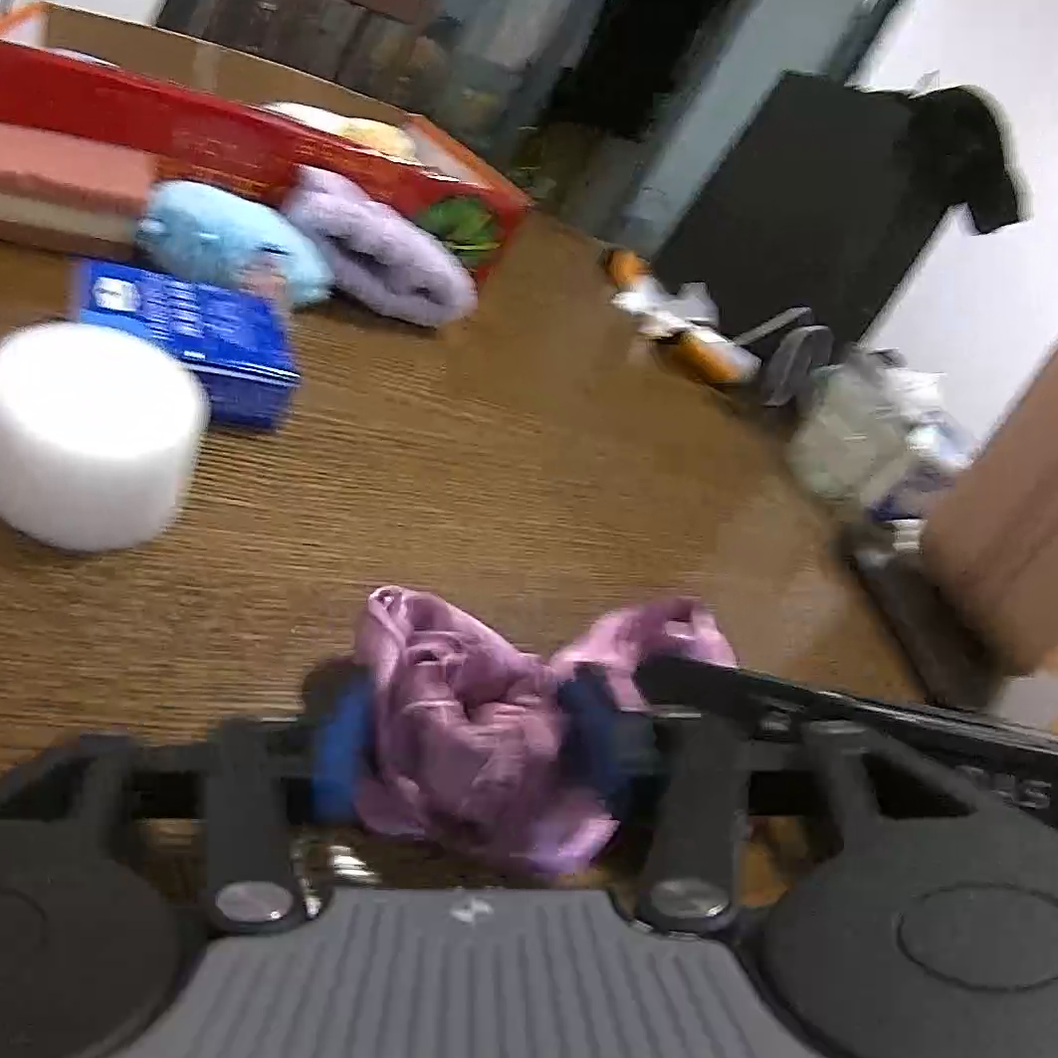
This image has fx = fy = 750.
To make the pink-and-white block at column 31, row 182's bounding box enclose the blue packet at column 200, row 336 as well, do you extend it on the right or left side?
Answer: right
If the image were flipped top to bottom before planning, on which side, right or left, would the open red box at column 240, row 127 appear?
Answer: left
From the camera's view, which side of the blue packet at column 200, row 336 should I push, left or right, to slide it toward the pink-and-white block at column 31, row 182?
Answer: right
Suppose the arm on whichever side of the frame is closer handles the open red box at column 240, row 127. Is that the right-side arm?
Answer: no
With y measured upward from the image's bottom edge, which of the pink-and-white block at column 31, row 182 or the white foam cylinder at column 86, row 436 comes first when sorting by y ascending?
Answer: the white foam cylinder
